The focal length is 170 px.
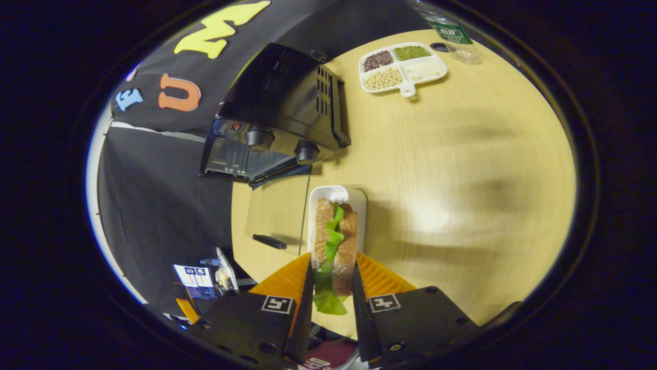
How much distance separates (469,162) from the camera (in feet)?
0.428

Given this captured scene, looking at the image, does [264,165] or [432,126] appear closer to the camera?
[432,126]

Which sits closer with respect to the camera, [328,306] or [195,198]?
[328,306]

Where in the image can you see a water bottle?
[449, 36]

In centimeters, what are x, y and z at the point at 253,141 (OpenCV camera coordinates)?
(-8.3, -5.9, 16.1)

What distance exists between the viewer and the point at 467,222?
12.5 centimetres

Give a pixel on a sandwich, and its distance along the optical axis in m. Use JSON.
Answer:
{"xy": [336, 241], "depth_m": 0.113}

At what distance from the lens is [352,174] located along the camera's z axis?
0.814ft

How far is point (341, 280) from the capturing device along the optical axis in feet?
0.340

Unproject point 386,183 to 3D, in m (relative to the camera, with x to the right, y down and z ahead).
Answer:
(0.074, -0.007, 0.207)

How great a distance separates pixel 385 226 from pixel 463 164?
13.0 cm

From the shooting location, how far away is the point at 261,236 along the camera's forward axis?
33.7 centimetres

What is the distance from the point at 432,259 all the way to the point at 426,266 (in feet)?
0.040

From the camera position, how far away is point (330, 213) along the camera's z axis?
12.8 centimetres

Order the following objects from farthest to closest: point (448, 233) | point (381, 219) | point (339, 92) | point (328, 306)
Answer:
1. point (339, 92)
2. point (381, 219)
3. point (448, 233)
4. point (328, 306)

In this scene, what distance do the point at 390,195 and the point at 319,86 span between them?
227 mm

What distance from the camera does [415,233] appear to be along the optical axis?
0.169 meters

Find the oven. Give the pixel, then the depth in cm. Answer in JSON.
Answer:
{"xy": [279, 110], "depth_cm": 16.9}

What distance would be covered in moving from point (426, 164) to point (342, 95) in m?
0.236

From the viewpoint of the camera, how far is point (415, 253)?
16.3 cm

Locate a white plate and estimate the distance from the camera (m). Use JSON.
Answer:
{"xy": [354, 198], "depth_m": 0.202}
